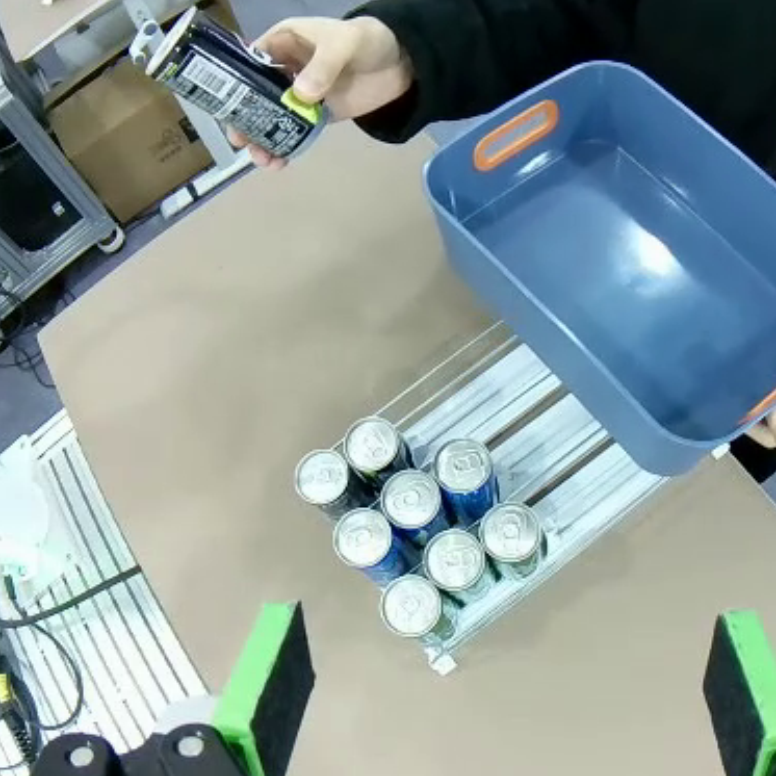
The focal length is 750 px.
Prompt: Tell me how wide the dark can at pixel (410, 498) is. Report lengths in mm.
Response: Around 59 mm, I'd say.

